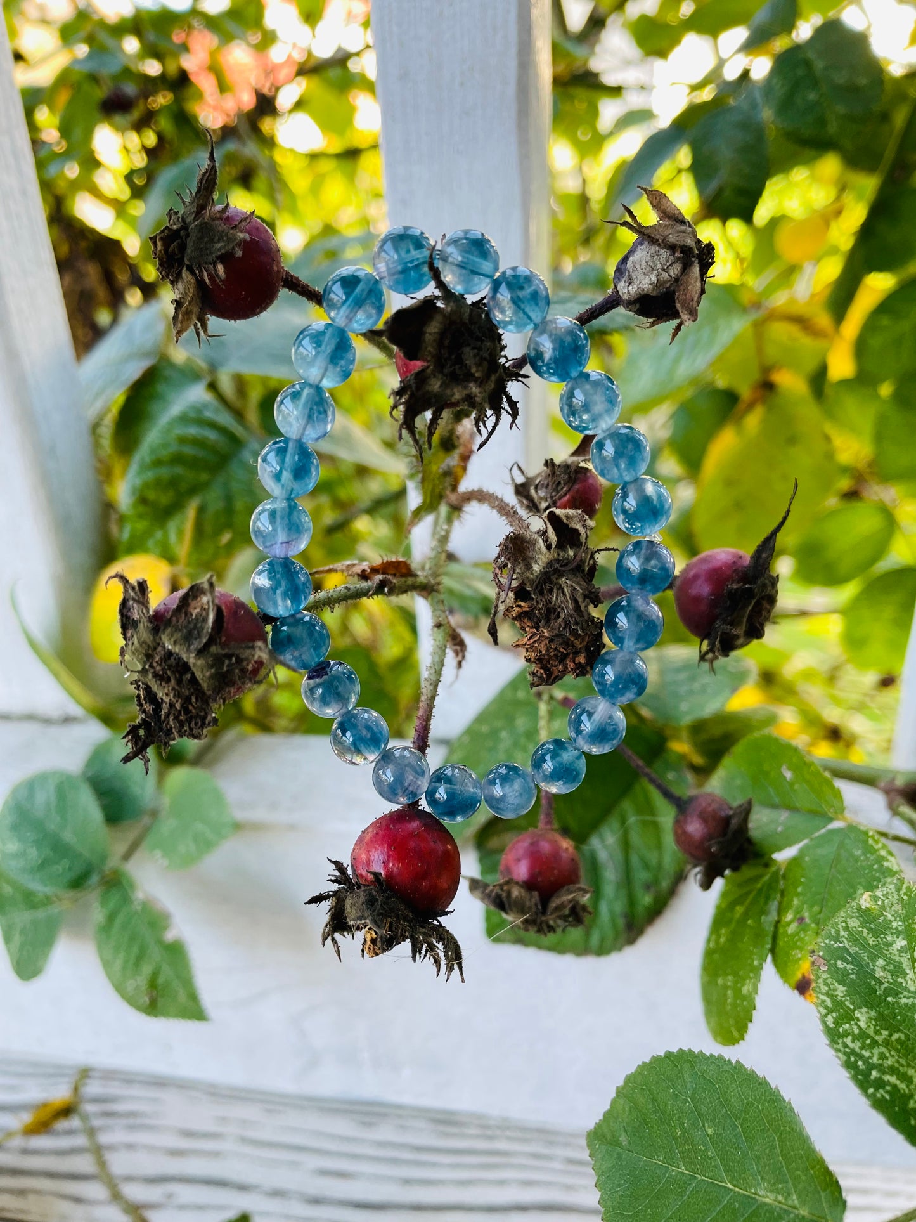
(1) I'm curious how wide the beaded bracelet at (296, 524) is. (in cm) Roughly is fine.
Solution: approx. 5 centimetres
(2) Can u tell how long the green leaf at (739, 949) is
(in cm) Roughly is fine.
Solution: approx. 3 centimetres
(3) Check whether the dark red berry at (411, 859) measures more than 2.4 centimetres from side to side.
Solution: nope
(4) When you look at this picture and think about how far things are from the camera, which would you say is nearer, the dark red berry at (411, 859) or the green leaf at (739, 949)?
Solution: the dark red berry
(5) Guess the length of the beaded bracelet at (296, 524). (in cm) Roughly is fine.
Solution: approx. 8 centimetres
